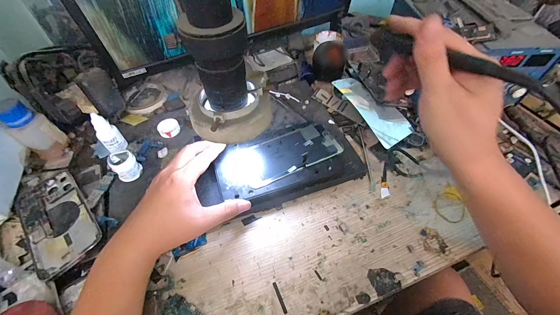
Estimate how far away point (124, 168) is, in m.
0.362
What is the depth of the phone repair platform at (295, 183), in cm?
39.6
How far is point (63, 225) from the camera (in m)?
0.346
